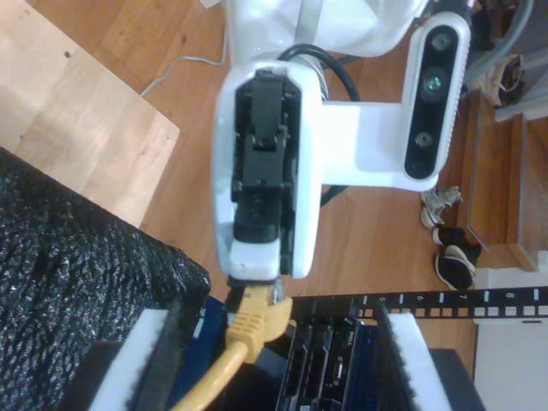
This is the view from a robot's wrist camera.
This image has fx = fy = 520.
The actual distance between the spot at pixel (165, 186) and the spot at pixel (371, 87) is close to 1.630 m.
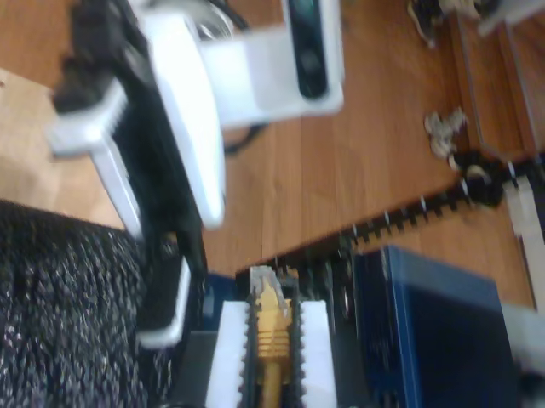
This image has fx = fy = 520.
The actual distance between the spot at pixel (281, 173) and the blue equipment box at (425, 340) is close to 1.665 m.
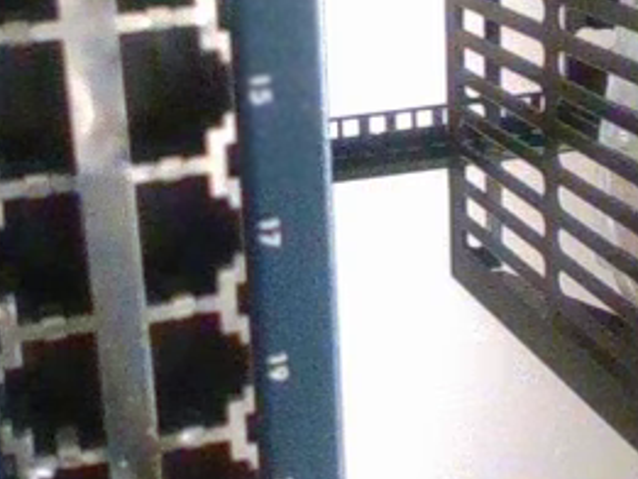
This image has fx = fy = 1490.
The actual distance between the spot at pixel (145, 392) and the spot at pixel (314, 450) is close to 0.019 m.
